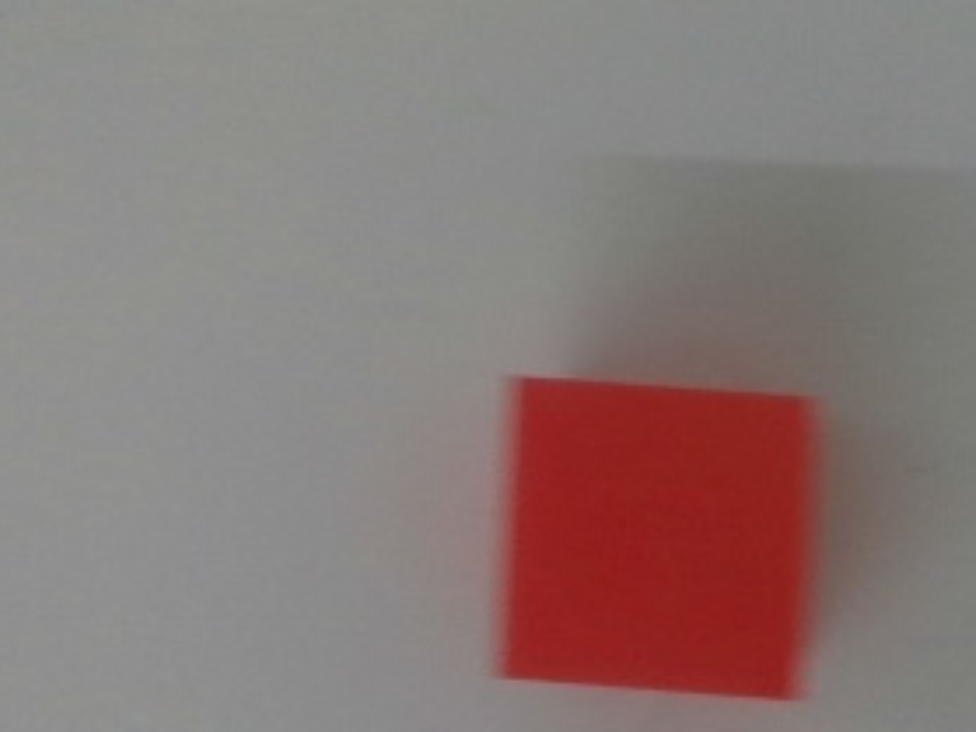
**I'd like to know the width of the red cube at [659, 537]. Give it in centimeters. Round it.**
Roughly 5 cm.

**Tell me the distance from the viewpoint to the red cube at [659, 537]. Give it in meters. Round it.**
The red cube at [659, 537] sits about 0.25 m away.

